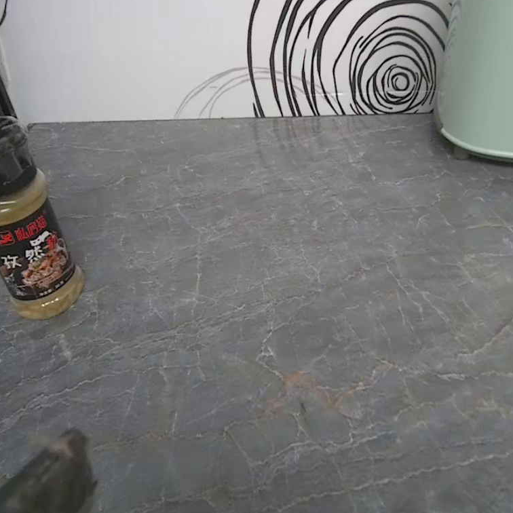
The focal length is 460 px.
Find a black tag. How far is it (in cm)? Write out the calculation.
Pixel: (27, 243)
Opposite edges: (16, 222), (45, 296)
Apparent size = √((45 - 16)² + (296 - 222)²) = 79 px
True size ≈ 4.6 cm
Depth = focal length × true size / apparent size = 460 × 4.6 / 79 = 26.8 cm
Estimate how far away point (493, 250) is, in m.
0.31
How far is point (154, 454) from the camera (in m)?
0.21
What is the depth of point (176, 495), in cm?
19.7
